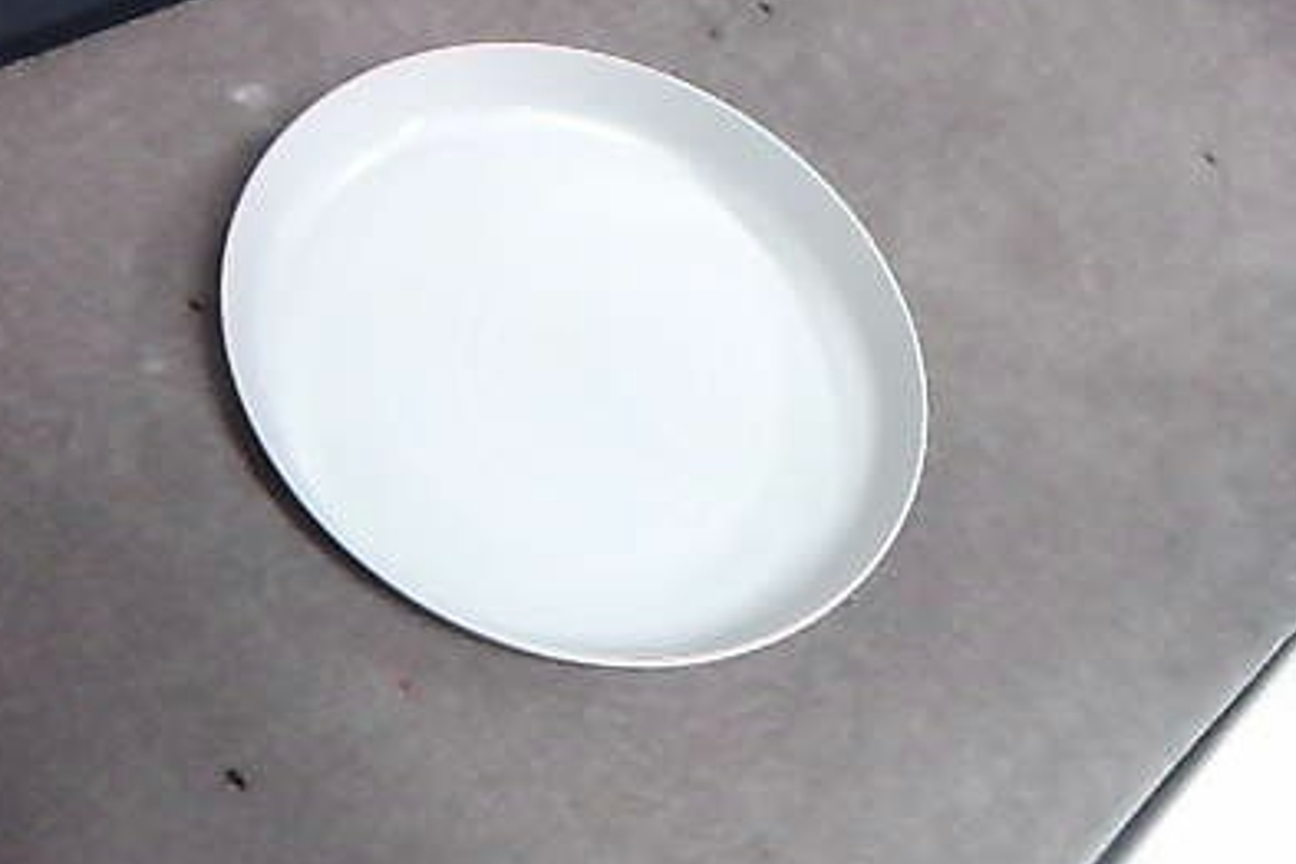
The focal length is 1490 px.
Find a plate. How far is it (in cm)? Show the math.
Position in the image: (575, 347)
Opposite edges: (259, 167), (890, 545)
Span in the image = √((890 − 259)² + (545 − 167)²) = 736 px
Real span ≈ 18.7 cm
Depth = focal length × real span / span in the image = 1490 × 18.7 / 736 = 37.9 cm
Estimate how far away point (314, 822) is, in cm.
33.1
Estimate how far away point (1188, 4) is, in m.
0.561
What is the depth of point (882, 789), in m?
0.382
